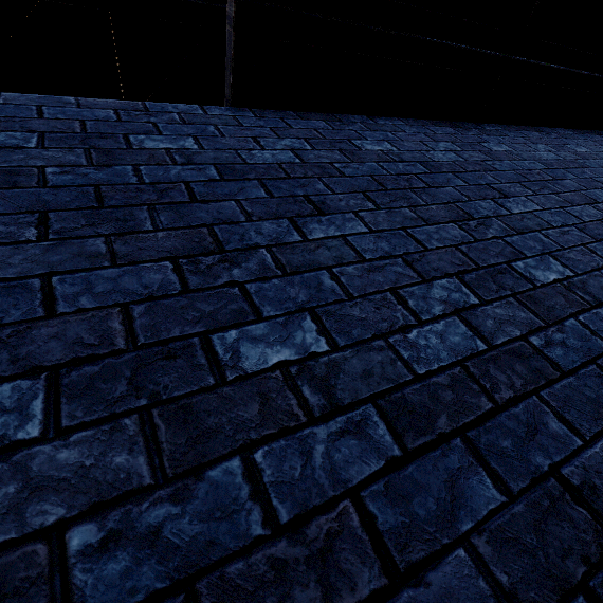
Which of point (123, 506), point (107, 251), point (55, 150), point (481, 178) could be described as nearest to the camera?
point (123, 506)

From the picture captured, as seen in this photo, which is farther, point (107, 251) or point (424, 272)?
point (424, 272)

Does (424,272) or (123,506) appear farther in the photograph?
(424,272)

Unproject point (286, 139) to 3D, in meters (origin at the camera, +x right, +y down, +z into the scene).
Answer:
(-0.10, -1.09, 2.33)

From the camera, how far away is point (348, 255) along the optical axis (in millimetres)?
1466

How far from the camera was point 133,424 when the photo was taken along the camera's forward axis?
2.58 ft

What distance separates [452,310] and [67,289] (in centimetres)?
134

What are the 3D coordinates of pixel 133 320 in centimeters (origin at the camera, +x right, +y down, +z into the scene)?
(-50, 6, 101)

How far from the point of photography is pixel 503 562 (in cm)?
72

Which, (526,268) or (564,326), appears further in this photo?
(526,268)

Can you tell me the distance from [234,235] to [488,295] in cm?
111

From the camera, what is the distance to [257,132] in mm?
2307

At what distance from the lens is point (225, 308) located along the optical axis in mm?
1109

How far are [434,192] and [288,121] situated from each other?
1233 millimetres

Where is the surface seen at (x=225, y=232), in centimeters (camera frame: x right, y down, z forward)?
(-31, -28, 142)

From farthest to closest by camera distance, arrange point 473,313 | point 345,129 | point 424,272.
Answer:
1. point 345,129
2. point 424,272
3. point 473,313

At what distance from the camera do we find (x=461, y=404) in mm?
1007

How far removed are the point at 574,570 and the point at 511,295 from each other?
103 cm

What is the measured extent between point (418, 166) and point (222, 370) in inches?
85.4

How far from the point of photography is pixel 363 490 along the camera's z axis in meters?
0.77

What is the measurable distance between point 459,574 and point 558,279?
4.95ft

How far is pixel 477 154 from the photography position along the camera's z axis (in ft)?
9.66

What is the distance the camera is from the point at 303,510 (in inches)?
28.4
